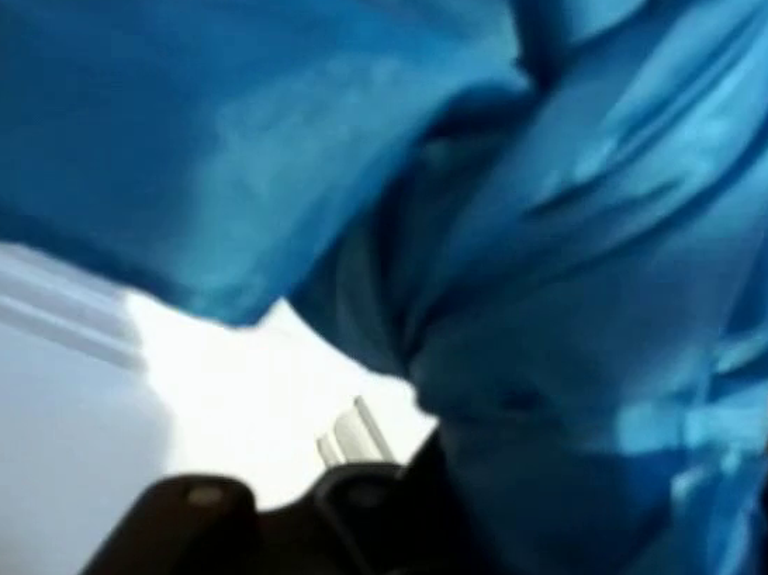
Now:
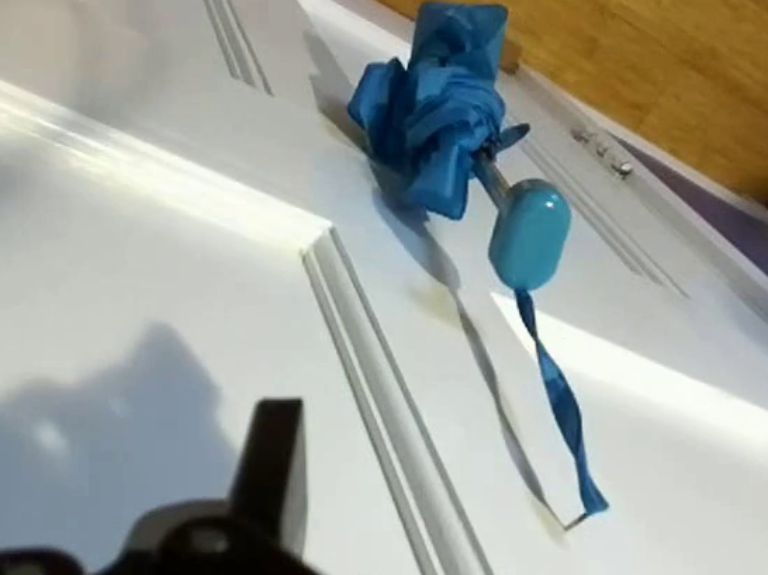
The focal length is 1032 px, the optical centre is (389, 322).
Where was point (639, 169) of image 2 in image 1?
hidden
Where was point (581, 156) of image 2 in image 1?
hidden
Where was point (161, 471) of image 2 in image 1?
out of view
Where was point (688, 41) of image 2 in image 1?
hidden
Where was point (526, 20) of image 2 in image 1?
hidden
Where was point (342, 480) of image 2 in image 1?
out of view
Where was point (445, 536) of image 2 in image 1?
out of view
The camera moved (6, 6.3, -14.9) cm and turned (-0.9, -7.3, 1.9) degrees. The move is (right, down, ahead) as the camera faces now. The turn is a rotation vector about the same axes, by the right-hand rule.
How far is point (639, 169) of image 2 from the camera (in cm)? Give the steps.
Same point in image 1: hidden, so can't triangulate
Depth by eye: about 120.2 cm
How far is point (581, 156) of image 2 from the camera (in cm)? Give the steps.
Same point in image 1: hidden, so can't triangulate
Depth by eye: about 118.2 cm
